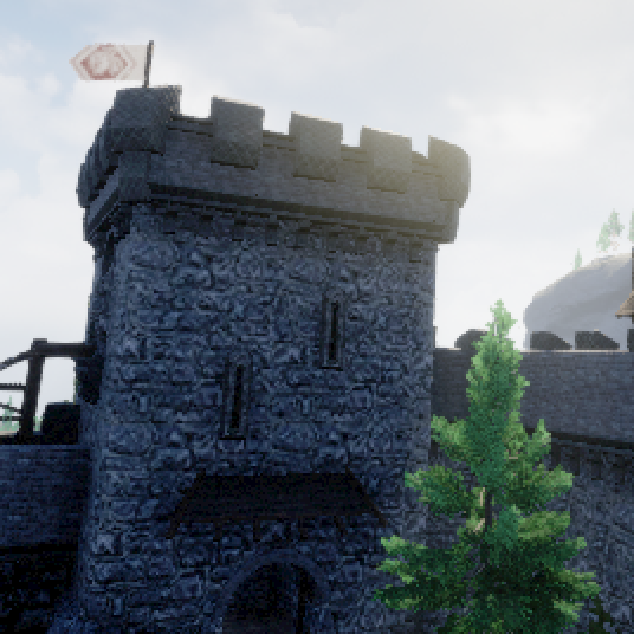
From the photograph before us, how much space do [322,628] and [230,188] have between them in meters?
12.8

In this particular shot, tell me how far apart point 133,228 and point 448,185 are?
399 inches

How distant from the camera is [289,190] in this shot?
76.1ft

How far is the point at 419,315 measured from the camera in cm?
2526

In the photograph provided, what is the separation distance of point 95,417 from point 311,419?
6378 millimetres

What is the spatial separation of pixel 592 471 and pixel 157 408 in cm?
1320

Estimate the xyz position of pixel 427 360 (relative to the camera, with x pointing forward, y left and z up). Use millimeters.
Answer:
(25294, -3699, -1322)

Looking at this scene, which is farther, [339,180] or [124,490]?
[339,180]

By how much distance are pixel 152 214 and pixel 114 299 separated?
3218 mm

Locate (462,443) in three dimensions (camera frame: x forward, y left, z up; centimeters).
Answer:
(1653, -315, -259)

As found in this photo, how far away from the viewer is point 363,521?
958 inches

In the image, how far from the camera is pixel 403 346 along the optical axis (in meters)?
25.0

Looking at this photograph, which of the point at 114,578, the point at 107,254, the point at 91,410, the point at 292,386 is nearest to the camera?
the point at 114,578

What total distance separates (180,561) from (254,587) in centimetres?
976

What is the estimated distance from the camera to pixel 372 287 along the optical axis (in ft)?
80.9

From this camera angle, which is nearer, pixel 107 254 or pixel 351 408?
pixel 351 408

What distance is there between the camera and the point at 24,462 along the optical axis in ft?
78.7

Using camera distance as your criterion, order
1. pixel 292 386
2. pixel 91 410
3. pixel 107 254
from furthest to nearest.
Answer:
pixel 107 254
pixel 91 410
pixel 292 386

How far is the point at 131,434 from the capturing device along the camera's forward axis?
21980mm

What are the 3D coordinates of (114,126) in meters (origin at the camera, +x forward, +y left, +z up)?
(21.67, 5.66, 5.48)

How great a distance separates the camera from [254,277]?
2327 centimetres

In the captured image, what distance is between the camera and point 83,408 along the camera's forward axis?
27.7m

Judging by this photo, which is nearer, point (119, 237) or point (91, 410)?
point (119, 237)
